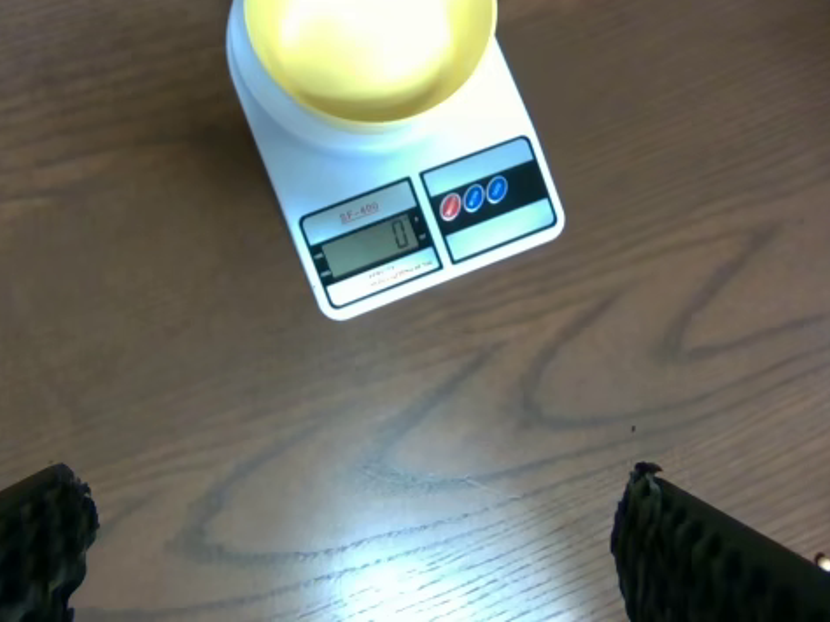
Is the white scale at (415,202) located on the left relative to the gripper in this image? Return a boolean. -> False
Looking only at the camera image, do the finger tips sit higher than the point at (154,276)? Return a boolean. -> False
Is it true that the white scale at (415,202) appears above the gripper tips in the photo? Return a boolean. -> True
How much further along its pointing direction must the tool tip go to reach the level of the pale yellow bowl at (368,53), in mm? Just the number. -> 263
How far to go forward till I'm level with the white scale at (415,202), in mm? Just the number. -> 245
